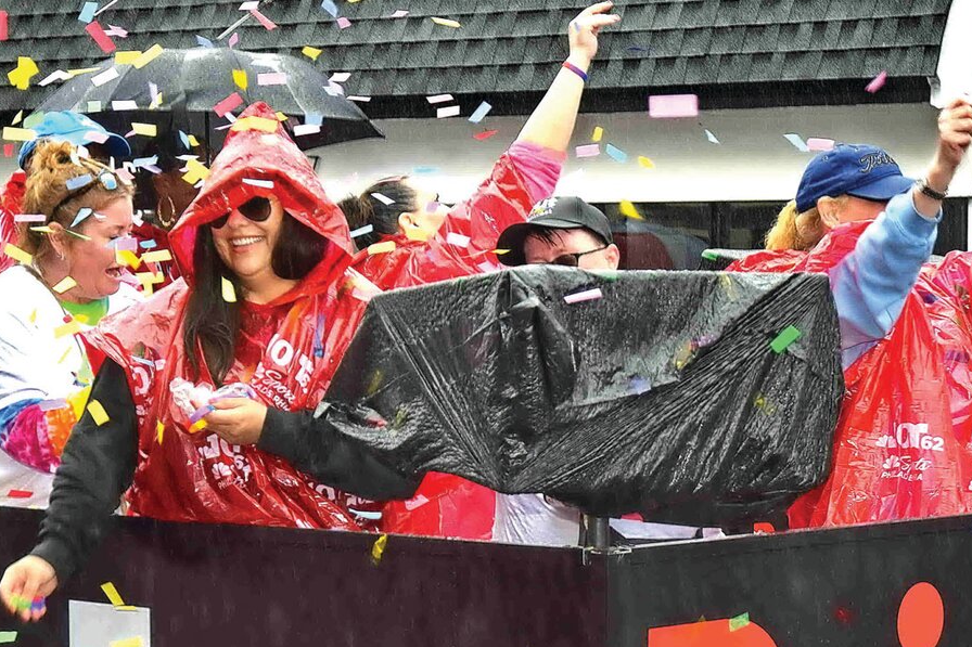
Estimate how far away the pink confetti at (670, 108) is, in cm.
1147.7
